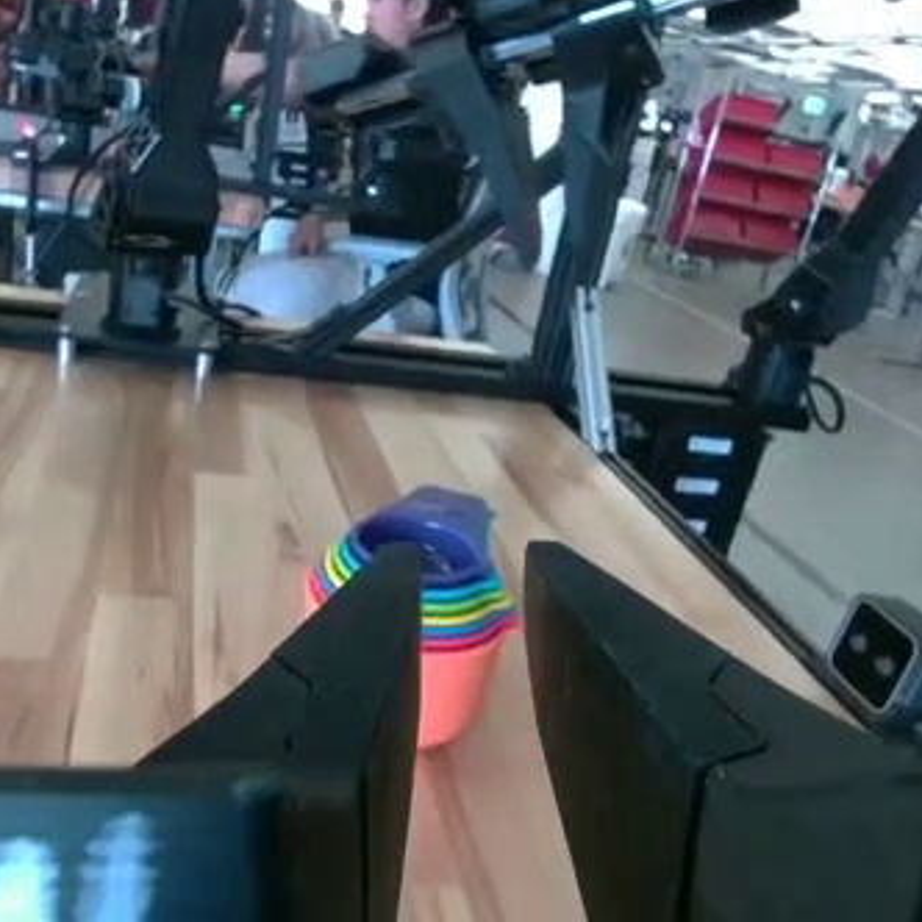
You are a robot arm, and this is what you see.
Distance from the claw tips to the orange cup at pixel (454, 670) is estimated at 24 cm.
